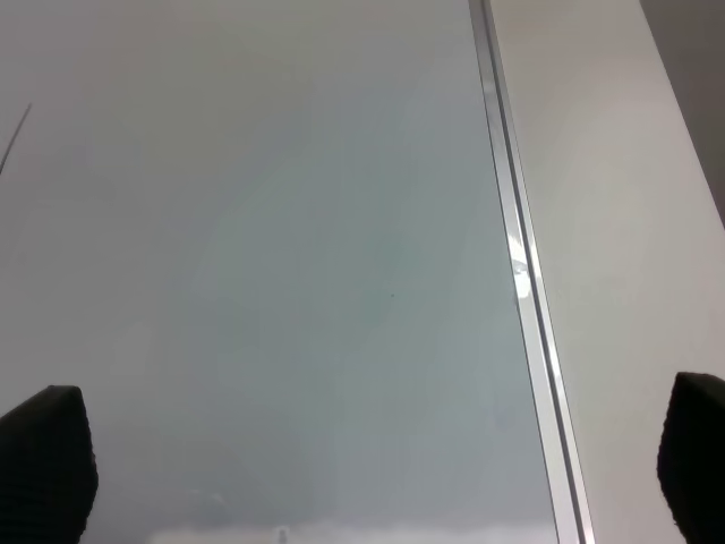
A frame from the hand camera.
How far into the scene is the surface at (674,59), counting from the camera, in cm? It's about 64.3 cm away.
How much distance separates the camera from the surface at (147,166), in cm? That's 49.1 cm.
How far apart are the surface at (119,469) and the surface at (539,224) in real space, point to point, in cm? Roughly 30.8 cm.
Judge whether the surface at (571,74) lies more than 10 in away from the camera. Yes.
